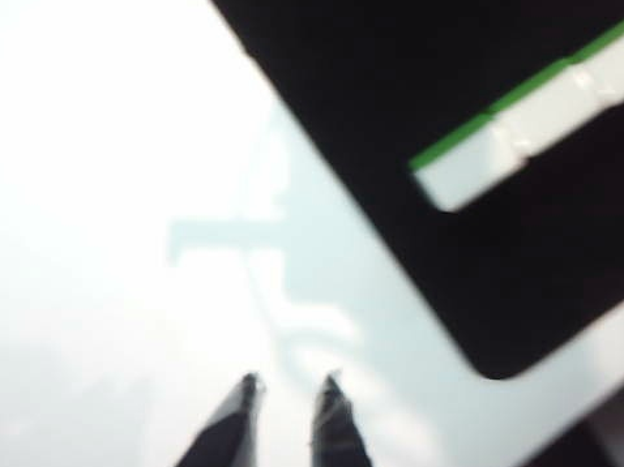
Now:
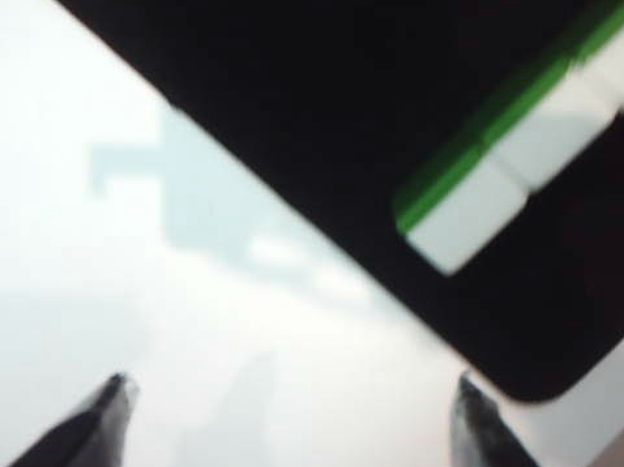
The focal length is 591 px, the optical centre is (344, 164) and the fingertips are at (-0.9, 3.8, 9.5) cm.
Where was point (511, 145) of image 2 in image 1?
[514, 116]
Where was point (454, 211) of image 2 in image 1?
[461, 159]
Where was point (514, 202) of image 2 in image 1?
[511, 162]
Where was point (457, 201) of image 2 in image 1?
[464, 151]
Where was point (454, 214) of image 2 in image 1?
[460, 161]
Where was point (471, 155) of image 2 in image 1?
[481, 119]
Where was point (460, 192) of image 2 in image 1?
[468, 144]
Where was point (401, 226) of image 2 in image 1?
[412, 164]
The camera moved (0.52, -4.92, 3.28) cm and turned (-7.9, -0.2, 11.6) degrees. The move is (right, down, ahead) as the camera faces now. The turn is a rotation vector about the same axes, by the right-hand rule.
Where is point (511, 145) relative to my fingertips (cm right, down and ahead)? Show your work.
Same point in image 1: (514, 116)
Lens distortion: small
With the camera's turn undone = (514, 116) rotated by (7.9, 0.2, -11.6) degrees = (499, -2)
Shift in y = -2 − 145 = -147 px
Pixels from centre = -2 − 164 = -166 px
Depth = (focal length × move down − pixels from centre × move ahead) ÷ shift = (591 × (-4.92) − (-166) × 3.28) ÷ (-147) = (-2907.72 − (-544.48)) ÷ (-147) = -2363.24 ÷ (-147) = 16.1 cm
Right of the camera = (x − centre x) × depth ÷ focal length = (511 − 344) × 16.1 ÷ 591 = 4.5 cm
Down from the camera = (y − centre y) × depth ÷ focal length = (145 − 164) × 16.1 ÷ 591 = -0.5 cm
Offset = (right, down, depth) − fingertips = (4.5, -0.5, 16.1) − (-0.9, 3.8, 9.5) = (5.4, -4.3, 6.6) cm
Between the fingers? no
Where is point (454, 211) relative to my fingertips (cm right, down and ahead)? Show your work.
Same point in image 1: (461, 159)
Lens distortion: small
With the camera's turn undone = (461, 159) rotated by (7.9, 0.2, -11.6) degrees = (453, 53)
Shift in y = 53 − 211 = -158 px
Pixels from centre = 53 − 164 = -111 px
Depth = (focal length × move down − pixels from centre × move ahead) ÷ shift = (591 × (-4.92) − (-111) × 3.28) ÷ (-158) = (-2907.72 − (-364.08)) ÷ (-158) = -2543.64 ÷ (-158) = 16.1 cm
Right of the camera = (x − centre x) × depth ÷ focal length = (454 − 344) × 16.1 ÷ 591 = 3.0 cm
Down from the camera = (y − centre y) × depth ÷ focal length = (211 − 164) × 16.1 ÷ 591 = 1.3 cm
Offset = (right, down, depth) − fingertips = (3.0, 1.3, 16.1) − (-0.9, 3.8, 9.5) = (3.9, -2.5, 6.6) cm
Between the fingers? no
